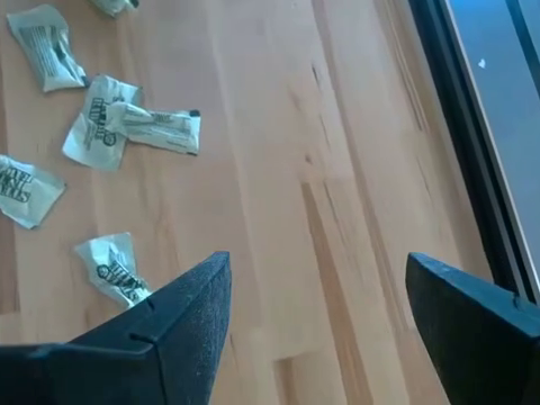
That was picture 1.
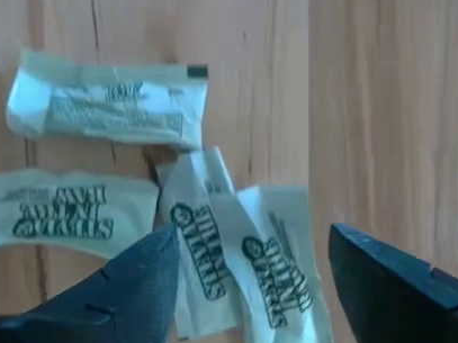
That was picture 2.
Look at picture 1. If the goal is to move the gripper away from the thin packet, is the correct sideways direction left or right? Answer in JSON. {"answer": "right"}
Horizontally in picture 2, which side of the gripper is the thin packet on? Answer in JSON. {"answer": "left"}
